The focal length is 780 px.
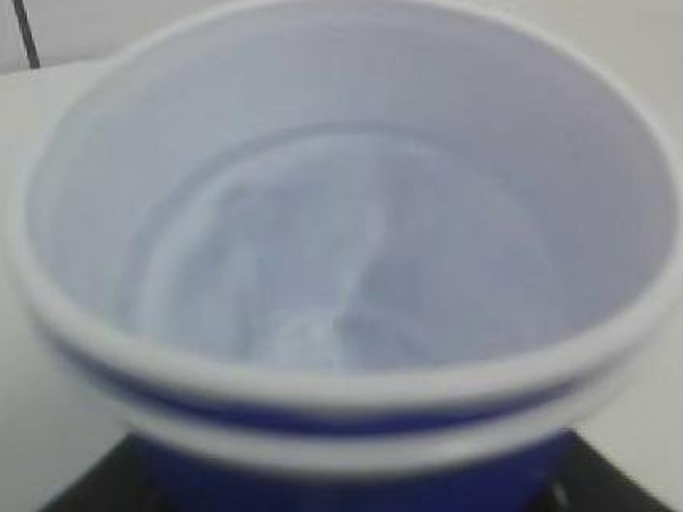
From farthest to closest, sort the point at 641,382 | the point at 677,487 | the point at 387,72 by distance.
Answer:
the point at 641,382
the point at 677,487
the point at 387,72

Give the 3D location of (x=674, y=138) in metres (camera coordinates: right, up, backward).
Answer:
(0.118, 0.042, -0.278)

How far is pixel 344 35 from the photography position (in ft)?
0.387

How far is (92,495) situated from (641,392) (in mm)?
145

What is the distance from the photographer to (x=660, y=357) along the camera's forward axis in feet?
0.652

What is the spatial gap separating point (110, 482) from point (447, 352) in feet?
0.203

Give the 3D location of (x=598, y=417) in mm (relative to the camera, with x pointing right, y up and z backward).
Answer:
(58, -37, -182)

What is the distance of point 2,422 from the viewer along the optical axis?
18.5 centimetres

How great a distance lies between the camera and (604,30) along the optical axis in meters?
0.348

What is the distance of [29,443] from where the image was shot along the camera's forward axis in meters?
0.181

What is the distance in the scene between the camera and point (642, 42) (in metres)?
0.340

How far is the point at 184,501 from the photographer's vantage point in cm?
8.5

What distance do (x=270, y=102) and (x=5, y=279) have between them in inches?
5.43

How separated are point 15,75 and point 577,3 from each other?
258 mm

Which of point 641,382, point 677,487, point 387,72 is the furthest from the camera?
point 641,382

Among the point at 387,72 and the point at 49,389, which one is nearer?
the point at 387,72

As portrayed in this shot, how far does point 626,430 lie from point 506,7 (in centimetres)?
24.7

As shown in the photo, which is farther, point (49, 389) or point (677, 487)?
point (49, 389)

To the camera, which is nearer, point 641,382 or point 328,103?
point 328,103

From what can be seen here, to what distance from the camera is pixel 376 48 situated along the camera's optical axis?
118 millimetres

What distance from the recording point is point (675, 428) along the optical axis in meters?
0.182

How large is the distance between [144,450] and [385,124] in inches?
2.36

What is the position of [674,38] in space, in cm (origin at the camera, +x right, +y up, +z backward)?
(14.7, 9.6, -34.3)
